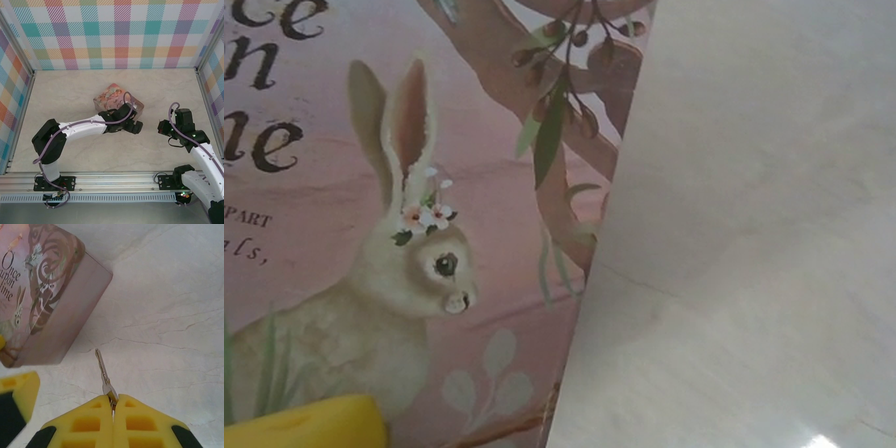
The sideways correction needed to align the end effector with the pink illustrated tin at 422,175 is 1.7 in left.
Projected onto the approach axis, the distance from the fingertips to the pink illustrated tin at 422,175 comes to 1.2 in.
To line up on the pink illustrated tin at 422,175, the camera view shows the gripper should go up.
